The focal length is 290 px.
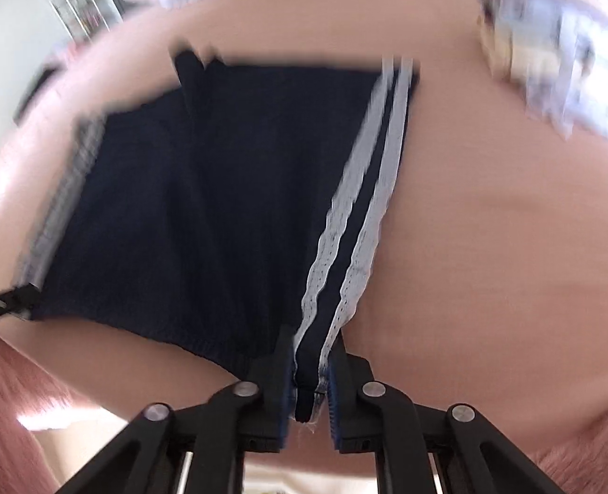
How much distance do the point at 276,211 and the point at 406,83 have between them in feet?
0.50

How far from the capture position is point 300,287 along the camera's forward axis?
128mm

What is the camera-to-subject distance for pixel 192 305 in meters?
0.13

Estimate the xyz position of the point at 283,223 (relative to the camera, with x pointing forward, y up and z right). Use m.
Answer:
(0.146, 0.012, -0.011)

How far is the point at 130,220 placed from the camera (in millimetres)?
168

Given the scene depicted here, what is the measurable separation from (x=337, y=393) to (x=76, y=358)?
0.17m

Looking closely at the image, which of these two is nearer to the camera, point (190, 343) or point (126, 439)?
point (126, 439)

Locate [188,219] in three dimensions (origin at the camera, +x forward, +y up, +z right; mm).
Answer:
(157, 16, -66)

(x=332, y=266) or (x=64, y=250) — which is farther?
(x=64, y=250)

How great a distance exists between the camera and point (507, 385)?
0.329ft

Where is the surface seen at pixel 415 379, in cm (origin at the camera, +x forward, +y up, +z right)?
(11.2, -5.8, 4.9)

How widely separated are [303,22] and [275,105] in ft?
0.71

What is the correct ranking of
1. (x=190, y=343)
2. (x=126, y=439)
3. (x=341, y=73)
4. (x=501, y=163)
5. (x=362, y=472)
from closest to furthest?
(x=126, y=439), (x=362, y=472), (x=190, y=343), (x=501, y=163), (x=341, y=73)

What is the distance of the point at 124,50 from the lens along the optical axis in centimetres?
43.8

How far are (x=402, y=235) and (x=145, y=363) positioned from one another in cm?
15.3

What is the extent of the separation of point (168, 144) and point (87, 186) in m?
0.09

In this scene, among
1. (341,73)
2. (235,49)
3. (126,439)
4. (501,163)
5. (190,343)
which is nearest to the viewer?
(126,439)

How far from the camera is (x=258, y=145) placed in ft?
0.58

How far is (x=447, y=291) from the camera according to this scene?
0.13 meters

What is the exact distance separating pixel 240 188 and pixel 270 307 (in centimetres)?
7.3

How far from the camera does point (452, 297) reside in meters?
0.12

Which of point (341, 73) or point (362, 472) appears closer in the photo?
point (362, 472)

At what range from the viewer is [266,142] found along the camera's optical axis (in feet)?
0.58
